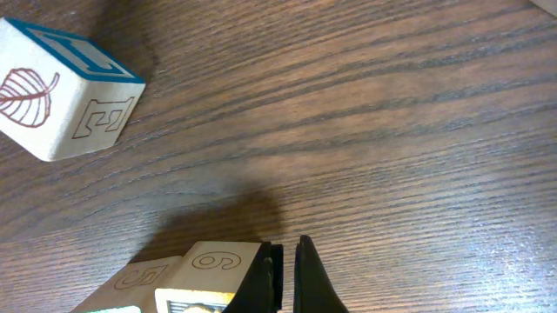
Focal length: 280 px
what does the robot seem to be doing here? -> it looks like it's picking up or arranging small blocks on a table.
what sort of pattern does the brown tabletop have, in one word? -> woodgrain
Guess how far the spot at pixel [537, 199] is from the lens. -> 9.4 centimeters
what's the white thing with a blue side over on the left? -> a toy block
